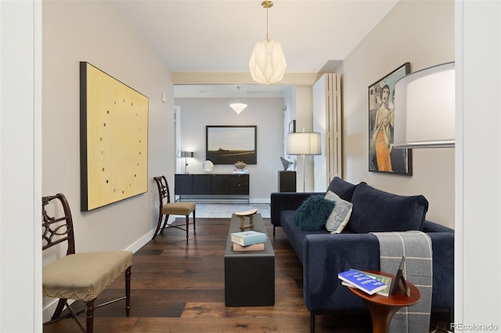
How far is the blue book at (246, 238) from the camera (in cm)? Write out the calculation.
Opposite edges: (231, 240), (267, 236)
True size ≈ 28.3 cm
Size in pixels = √((267 − 231)² + (240 − 236)²) = 36 px
Focal length ≈ 280 px
Distance = focal length × true size / size in pixels = 280 × 28.3 / 36 = 220.1 cm
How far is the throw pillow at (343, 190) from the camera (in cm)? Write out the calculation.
Opposite edges: (329, 183), (353, 194)
True size ≈ 28.7 cm
Size in pixels = √((353 − 329)² + (194 − 183)²) = 26 px
Distance = focal length × true size / size in pixels = 280 × 28.7 / 26 = 309.1 cm
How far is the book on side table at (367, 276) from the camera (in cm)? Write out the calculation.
Opposite edges: (338, 276), (390, 287)
True size ≈ 26.6 cm
Size in pixels = √((390 − 338)² + (287 − 276)²) = 53 px
Distance = focal length × true size / size in pixels = 280 × 26.6 / 53 = 140.5 cm
